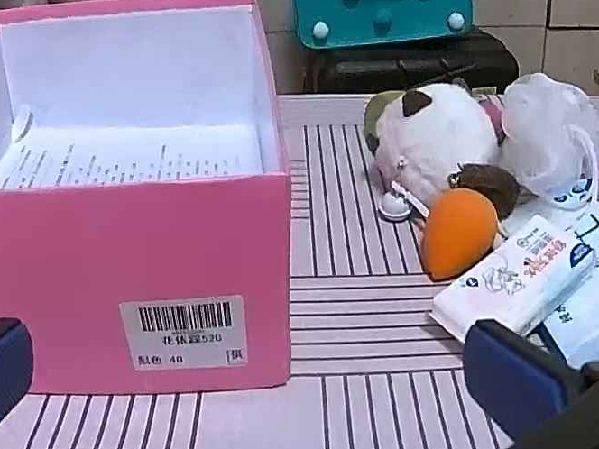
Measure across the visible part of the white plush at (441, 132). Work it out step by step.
Real size ≈ 7.3 cm
Edge pixels: (381, 173), (482, 106)
Apparent size = sqrt((482 - 381)^2 + (173 - 106)^2) = 121 px
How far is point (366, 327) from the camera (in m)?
0.313
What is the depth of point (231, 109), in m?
0.504
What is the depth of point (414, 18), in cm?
101.8
